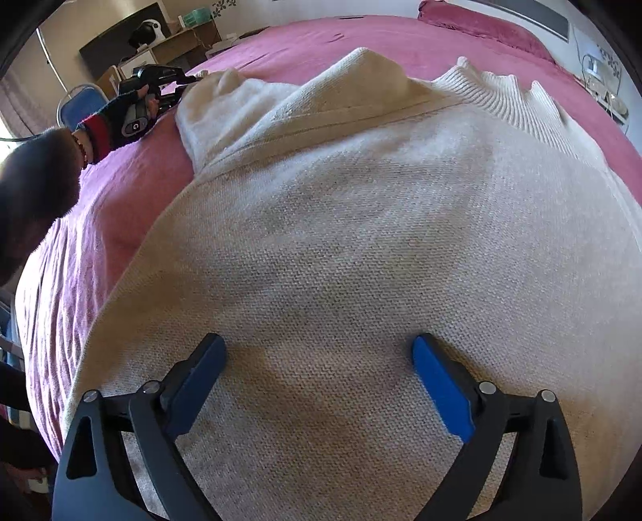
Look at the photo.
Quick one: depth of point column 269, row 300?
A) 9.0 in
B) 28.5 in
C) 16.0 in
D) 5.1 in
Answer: D
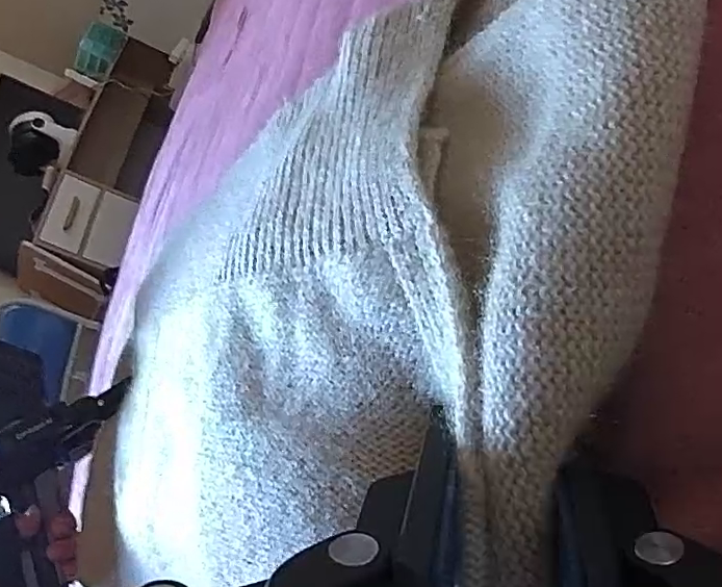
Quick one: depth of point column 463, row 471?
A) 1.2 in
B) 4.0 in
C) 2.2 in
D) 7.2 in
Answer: B
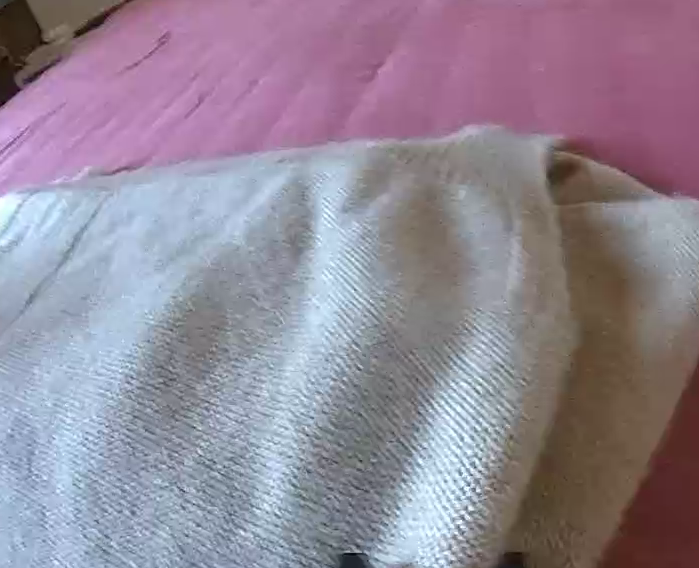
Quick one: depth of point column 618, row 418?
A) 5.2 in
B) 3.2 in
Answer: A
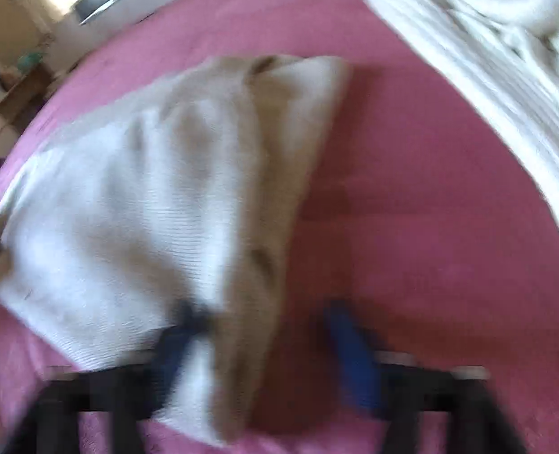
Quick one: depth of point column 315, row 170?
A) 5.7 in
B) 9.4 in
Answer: A
